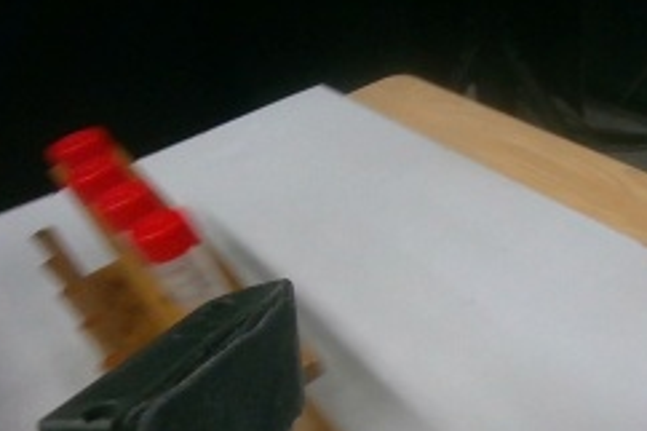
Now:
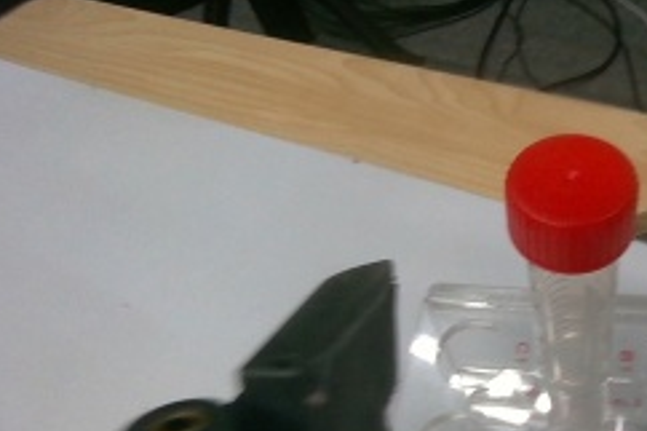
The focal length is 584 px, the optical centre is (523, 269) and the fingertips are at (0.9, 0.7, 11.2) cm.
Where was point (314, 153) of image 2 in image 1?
[612, 232]
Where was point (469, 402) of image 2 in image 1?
out of view
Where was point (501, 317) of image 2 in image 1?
out of view
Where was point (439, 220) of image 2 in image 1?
out of view
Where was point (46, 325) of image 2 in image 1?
[414, 300]
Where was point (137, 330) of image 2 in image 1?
[479, 320]
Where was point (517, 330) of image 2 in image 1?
out of view
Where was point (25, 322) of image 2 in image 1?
[400, 294]
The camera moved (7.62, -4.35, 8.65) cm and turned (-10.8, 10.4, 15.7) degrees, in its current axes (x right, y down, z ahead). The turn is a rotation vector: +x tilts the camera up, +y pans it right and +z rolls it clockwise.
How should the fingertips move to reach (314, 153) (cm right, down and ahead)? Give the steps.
In image 1: (612, 232)
Lens distortion: small
With the camera's turn undone = (612, 232) rotated by (10.8, -10.4, -15.7) degrees = (479, 112)
Parallax in x = 479 − 314 = 165 px
Pixels from centre = 479 − 523 = -44 px
Depth = (focal length × move right − pixels from centre × move ahead) ÷ parallax = (584 × 7.62 − (-44) × 8.65) ÷ 165 = (4450.08 − (-380.6)) ÷ 165 = 4830.68 ÷ 165 = 29.3 cm
Right of the camera = (x − centre x) × depth ÷ focal length = (314 − 523) × 29.3 ÷ 584 = -10.5 cm
Down from the camera = (y − centre y) × depth ÷ focal length = (153 − 269) × 29.3 ÷ 584 = -5.8 cm
From the fingertips = (right, down, depth) − fingertips = (-10.5, -5.8, 29.3) − (0.9, 0.7, 11.2) = (-11.4, -6.5, 18.1) cm
Between the fingers? no
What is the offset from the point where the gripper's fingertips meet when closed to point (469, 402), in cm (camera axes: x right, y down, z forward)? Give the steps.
In image 1: out of view, so can't triangulate
Estimated depth ≈ 13.0 cm
Right of the camera = (x − centre x) × depth ÷ focal length = (469 − 523) × 13.0 ÷ 584 = -1.2 cm
Down from the camera = (y − centre y) × depth ÷ focal length = (402 − 269) × 13.0 ÷ 584 = 3.0 cm
From the fingertips = (right, down, depth) − fingertips = (-1.2, 3.0, 13.0) − (0.9, 0.7, 11.2) = (-2.1, 2.3, 1.8) cm
Between the fingers? no
